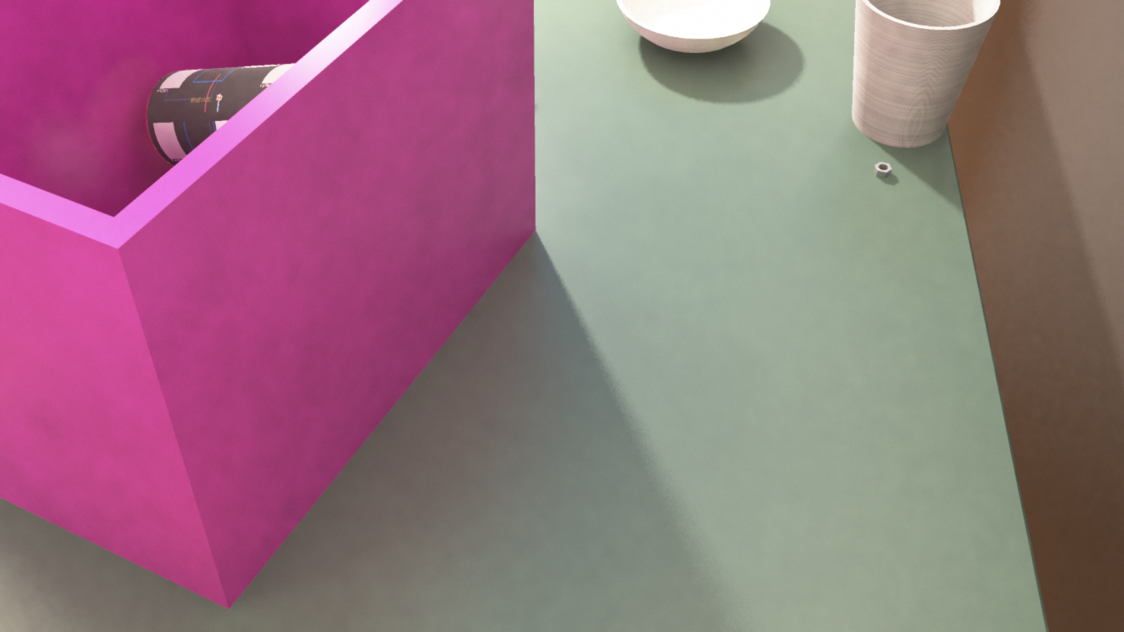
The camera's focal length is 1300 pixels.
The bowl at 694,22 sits 94.7 centimetres from the camera.
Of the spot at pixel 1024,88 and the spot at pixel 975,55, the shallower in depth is the spot at pixel 975,55.
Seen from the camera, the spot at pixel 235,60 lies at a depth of 77.5 centimetres.
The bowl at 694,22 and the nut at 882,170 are 20.5 centimetres apart.
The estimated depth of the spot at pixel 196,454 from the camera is 52.7 centimetres.
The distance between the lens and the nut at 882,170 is 82.2 centimetres.
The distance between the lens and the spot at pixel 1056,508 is 99.1 centimetres.
